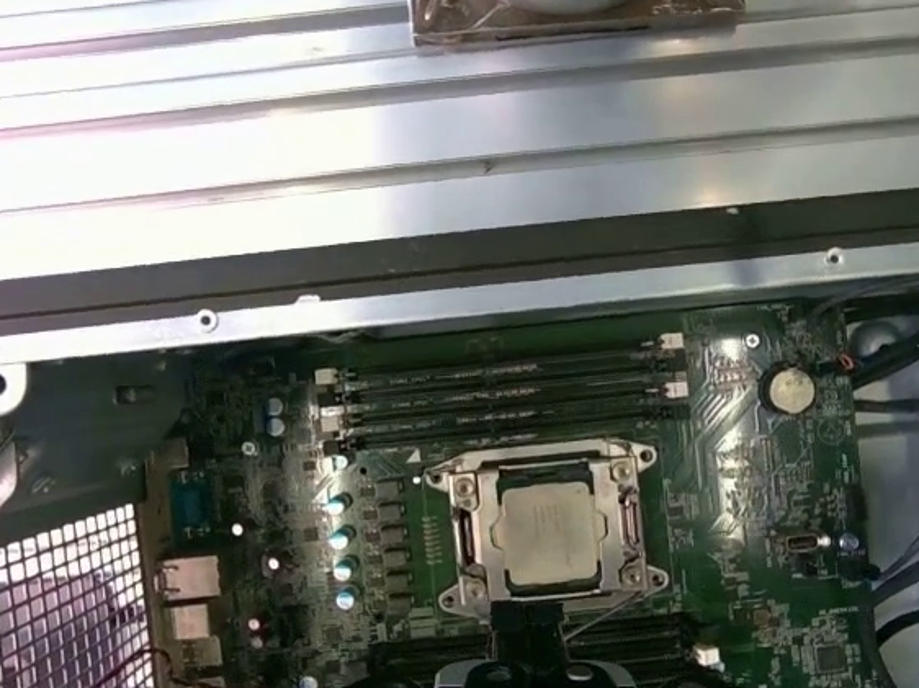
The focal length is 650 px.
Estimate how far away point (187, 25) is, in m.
0.32
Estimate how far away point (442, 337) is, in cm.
29.0
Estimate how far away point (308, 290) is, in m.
0.14
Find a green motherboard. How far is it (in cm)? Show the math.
Pixel: (324, 438)
Opposite edges: (173, 535), (864, 515)
Span in the image = √((864 - 173)² + (535 - 515)²) = 691 px
Real span ≈ 30.4 cm
Depth = focal length · real span / span in the image = 650 · 30.4 / 691 = 28.6 cm
